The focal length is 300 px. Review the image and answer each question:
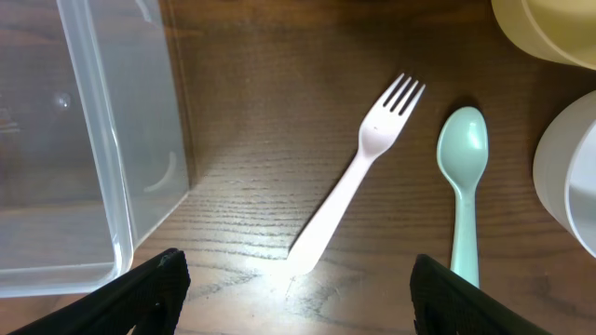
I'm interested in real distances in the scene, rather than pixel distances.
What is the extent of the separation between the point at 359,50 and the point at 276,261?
0.546ft

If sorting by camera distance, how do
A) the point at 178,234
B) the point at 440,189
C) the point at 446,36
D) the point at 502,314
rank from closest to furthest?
1. the point at 502,314
2. the point at 446,36
3. the point at 440,189
4. the point at 178,234

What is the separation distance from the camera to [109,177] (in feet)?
0.386

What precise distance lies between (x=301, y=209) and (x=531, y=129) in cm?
16.7

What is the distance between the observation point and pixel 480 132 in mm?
195

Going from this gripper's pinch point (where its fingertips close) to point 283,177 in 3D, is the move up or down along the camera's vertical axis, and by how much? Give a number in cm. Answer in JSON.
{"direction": "up", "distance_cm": 2.7}

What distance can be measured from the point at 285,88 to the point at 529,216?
0.643 feet

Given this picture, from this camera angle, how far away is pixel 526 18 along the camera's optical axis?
5.78 inches

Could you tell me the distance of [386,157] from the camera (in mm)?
213

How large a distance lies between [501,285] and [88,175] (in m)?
0.326

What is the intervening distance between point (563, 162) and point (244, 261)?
0.218 m

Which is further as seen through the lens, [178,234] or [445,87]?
[178,234]

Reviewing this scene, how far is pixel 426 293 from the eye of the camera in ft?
0.264

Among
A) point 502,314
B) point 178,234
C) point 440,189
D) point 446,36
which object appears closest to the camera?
point 502,314

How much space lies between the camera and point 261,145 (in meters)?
0.218

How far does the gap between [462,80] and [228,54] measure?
15.7 centimetres

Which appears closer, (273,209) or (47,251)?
(273,209)

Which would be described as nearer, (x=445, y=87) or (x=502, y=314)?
(x=502, y=314)

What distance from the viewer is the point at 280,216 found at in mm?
228

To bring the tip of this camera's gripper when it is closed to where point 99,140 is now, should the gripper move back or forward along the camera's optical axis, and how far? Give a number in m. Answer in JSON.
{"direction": "forward", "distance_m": 0.019}

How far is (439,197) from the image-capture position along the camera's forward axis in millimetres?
216

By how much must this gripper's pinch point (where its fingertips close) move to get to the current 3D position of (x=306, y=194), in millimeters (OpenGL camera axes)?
(9, 14, -128)

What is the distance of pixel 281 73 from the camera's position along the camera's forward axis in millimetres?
206

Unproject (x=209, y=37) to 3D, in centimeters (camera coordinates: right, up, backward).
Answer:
(-5.8, 8.7, -20.4)

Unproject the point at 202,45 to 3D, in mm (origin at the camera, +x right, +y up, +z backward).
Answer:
(-63, 83, -206)

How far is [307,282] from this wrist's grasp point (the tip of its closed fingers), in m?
0.155

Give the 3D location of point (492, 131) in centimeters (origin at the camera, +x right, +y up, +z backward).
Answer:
(13.4, 2.3, -20.4)
